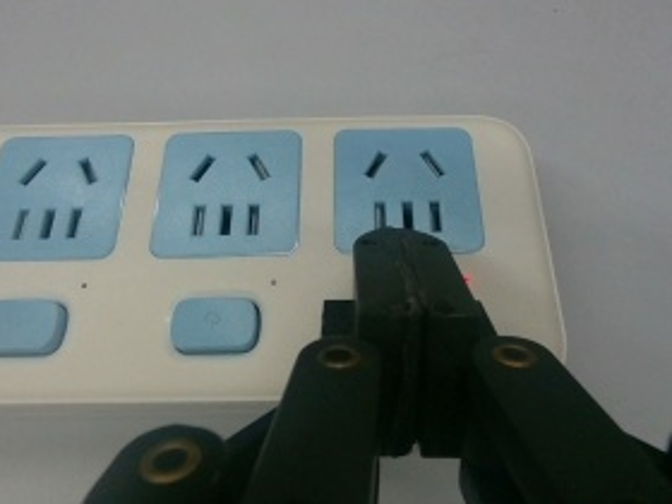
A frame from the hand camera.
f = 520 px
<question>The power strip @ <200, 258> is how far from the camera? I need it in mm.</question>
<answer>The power strip @ <200, 258> sits about 117 millimeters away.</answer>
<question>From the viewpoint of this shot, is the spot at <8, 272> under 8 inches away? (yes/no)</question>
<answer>yes</answer>
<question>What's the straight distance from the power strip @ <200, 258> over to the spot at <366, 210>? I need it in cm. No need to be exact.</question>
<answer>Roughly 4 centimeters.</answer>
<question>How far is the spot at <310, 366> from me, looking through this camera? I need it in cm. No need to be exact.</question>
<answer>That's 7 centimeters.</answer>
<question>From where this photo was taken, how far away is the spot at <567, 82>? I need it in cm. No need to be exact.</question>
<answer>17 centimeters from the camera.</answer>
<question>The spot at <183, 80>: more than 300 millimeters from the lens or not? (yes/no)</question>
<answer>no</answer>
